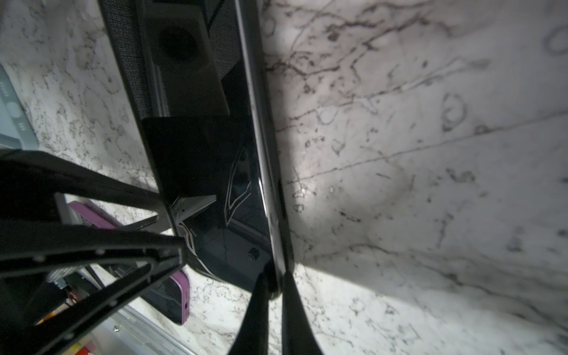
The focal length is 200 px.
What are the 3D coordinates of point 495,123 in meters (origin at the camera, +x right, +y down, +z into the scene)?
(0.060, -0.012, 0.054)

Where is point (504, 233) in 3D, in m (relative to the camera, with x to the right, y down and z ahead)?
(0.072, 0.019, 0.062)

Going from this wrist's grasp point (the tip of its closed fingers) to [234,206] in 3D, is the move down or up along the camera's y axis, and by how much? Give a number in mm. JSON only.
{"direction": "up", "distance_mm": 34}

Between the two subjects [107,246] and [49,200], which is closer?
[107,246]

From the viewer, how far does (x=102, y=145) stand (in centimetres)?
14.4

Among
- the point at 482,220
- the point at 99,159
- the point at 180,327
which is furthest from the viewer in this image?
the point at 180,327

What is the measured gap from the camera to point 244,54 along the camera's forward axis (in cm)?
7.2

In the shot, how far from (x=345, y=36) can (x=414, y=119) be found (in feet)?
0.106

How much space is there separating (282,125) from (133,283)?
9.1 cm

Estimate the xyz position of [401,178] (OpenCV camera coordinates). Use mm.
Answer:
(44, 3, 69)

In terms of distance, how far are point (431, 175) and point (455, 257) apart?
31 millimetres

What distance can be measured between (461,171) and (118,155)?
7.33 inches

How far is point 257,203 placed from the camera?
3.56 inches

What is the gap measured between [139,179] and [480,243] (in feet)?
0.593

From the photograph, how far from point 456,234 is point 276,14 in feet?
0.307

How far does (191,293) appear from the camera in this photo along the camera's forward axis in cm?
16.8

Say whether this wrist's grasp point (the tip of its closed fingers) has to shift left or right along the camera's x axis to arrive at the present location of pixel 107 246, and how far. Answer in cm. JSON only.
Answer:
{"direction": "left", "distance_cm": 6.3}

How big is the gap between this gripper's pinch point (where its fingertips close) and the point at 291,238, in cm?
2.1

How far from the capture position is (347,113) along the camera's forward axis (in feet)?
0.226

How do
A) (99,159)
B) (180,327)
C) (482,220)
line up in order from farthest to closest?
(180,327) → (99,159) → (482,220)

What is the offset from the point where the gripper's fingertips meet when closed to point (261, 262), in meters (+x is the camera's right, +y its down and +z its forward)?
(-0.007, -0.006, 0.008)

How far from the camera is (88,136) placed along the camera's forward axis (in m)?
0.147

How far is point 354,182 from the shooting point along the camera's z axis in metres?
0.077

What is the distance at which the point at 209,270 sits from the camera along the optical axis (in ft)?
0.425

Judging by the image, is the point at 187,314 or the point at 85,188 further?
the point at 187,314

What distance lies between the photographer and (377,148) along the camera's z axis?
69 millimetres

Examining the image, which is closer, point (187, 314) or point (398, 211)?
point (398, 211)
